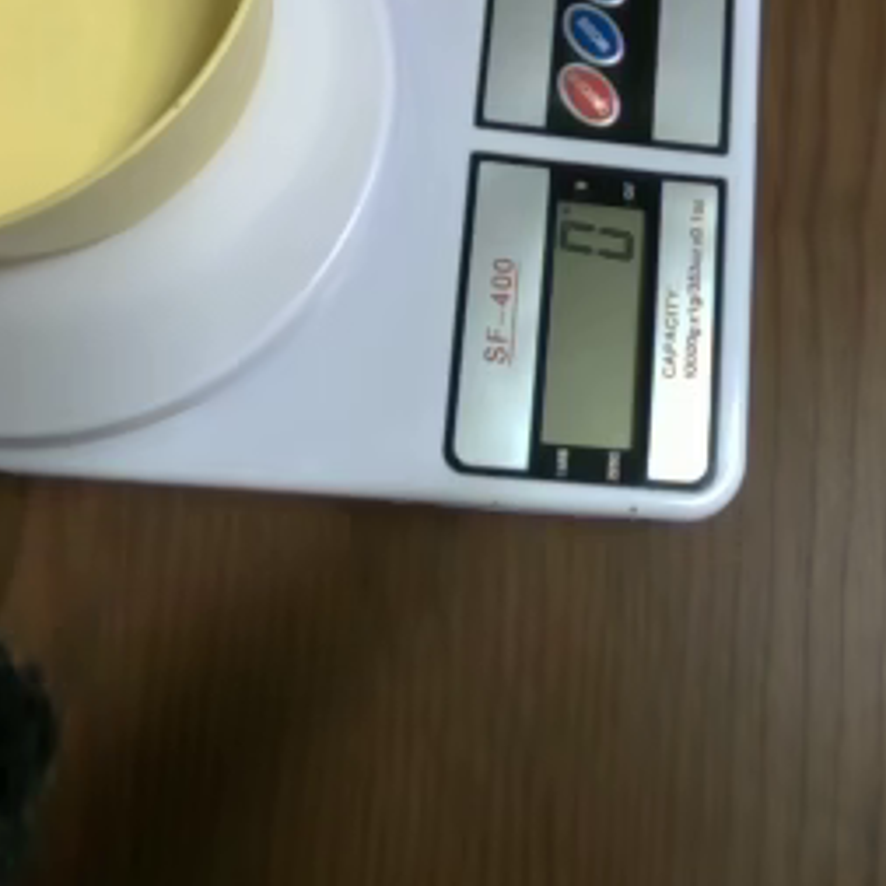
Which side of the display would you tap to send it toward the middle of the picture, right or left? right
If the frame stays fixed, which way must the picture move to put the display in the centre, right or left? left
